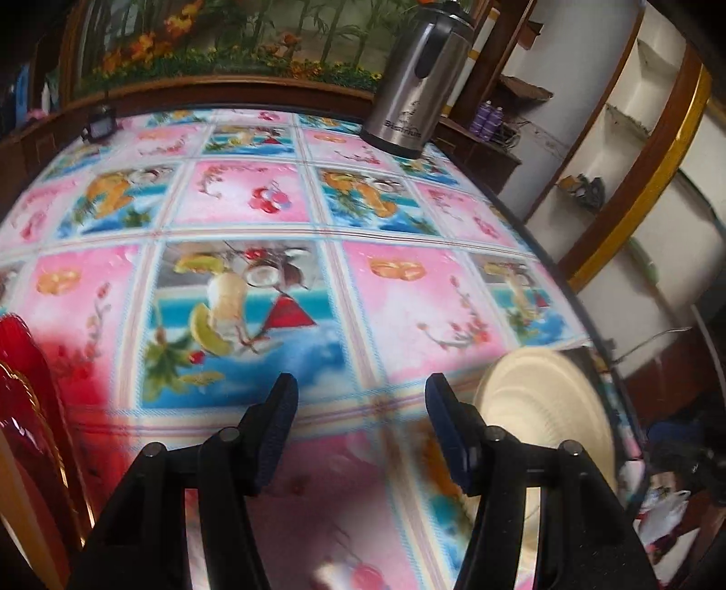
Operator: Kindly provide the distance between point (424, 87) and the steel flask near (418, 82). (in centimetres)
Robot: 1.4 centimetres.
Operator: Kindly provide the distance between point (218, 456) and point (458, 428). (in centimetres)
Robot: 7.4 centimetres.
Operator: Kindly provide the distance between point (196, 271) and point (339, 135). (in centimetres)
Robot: 38.3 centimetres.
